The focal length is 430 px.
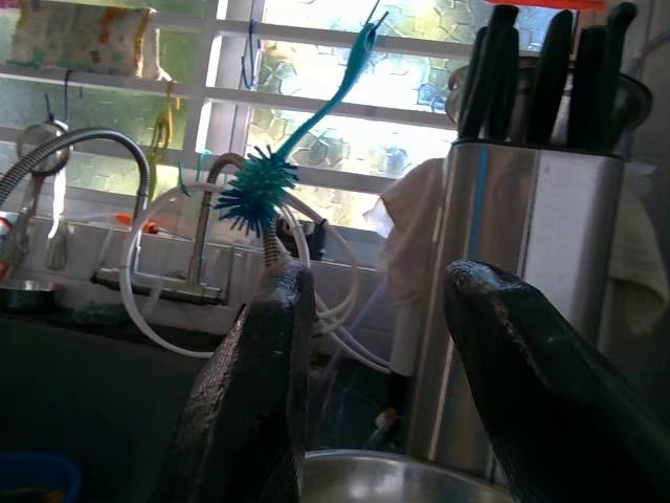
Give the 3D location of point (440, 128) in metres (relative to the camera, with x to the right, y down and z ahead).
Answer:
(0.152, -0.169, 0.603)

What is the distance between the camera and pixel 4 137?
665mm

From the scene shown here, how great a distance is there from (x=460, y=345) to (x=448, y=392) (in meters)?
0.199

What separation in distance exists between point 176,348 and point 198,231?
0.154 m

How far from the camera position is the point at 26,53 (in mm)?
663

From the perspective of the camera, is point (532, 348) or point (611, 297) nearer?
point (532, 348)

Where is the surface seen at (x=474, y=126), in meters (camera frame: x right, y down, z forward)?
(0.101, -0.086, 0.301)

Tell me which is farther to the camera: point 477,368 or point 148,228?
point 148,228

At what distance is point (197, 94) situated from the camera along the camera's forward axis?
24.84 inches

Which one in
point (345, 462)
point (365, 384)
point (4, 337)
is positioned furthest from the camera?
point (4, 337)

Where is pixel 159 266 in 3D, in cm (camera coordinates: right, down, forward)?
(-25.5, 3.1, 61.0)

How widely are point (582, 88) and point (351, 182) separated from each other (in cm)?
35.3

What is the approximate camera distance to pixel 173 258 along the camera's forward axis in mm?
609

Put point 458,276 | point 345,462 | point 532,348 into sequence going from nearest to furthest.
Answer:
point 532,348
point 458,276
point 345,462

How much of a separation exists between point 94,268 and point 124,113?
0.245 m

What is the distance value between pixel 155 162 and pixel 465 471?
0.565 meters

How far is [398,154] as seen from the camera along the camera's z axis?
0.617 m

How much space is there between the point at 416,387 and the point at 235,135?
1.772ft

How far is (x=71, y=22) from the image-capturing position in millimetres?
657

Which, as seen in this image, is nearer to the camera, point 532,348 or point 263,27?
point 532,348

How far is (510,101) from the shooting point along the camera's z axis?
0.311 meters

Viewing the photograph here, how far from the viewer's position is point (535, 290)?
0.256 ft

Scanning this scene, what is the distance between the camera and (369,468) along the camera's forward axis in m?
0.251
